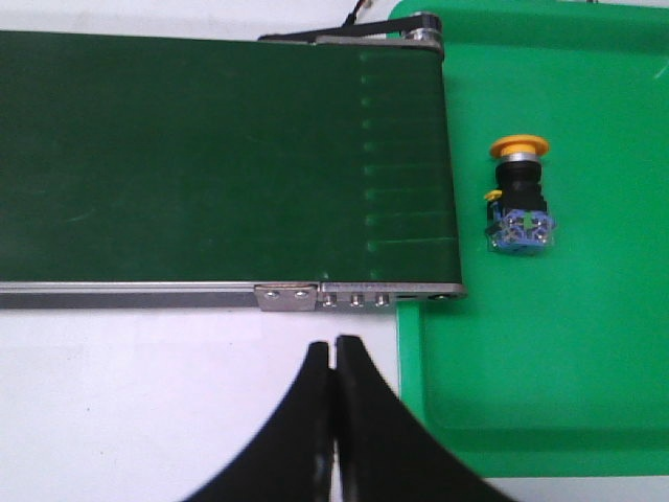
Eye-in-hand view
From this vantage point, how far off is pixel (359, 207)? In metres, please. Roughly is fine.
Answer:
0.28
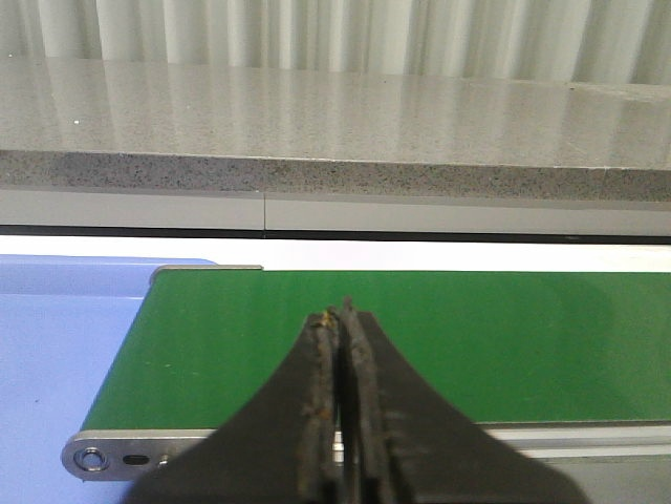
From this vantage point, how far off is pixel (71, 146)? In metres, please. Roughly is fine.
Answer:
0.54
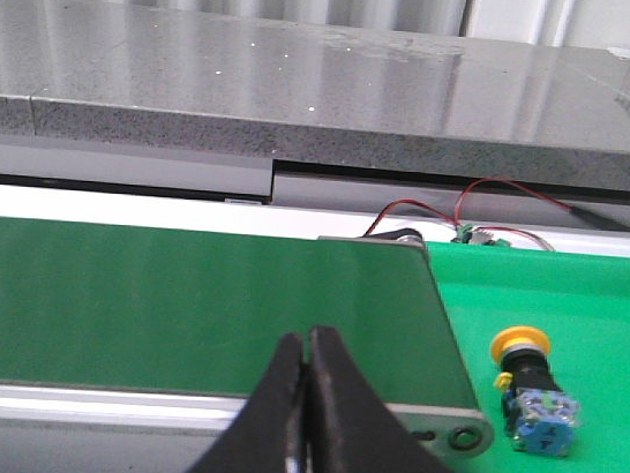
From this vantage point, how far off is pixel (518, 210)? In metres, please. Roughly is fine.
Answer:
0.58
